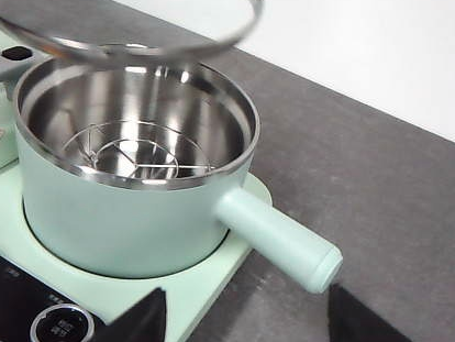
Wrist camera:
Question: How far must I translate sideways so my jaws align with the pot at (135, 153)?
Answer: 84 millimeters left, roughly.

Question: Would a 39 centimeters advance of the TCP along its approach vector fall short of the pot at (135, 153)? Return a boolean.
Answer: false

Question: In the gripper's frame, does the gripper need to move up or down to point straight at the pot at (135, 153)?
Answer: It's down.

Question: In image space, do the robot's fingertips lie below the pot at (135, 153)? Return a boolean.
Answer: True.

